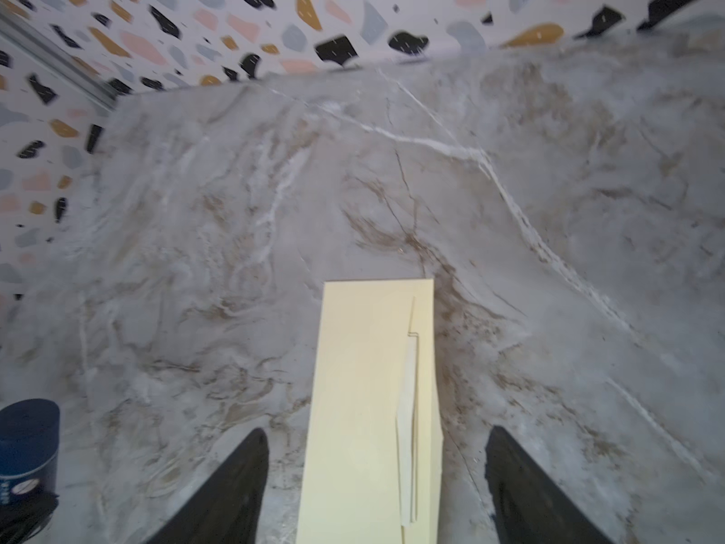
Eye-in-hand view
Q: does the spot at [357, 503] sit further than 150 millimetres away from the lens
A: yep
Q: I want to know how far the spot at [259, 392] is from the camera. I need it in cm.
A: Its depth is about 31.0 centimetres.
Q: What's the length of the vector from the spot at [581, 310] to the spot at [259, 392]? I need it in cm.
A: They're about 29.2 centimetres apart.
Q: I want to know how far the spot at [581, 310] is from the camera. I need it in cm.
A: Around 21.9 centimetres.
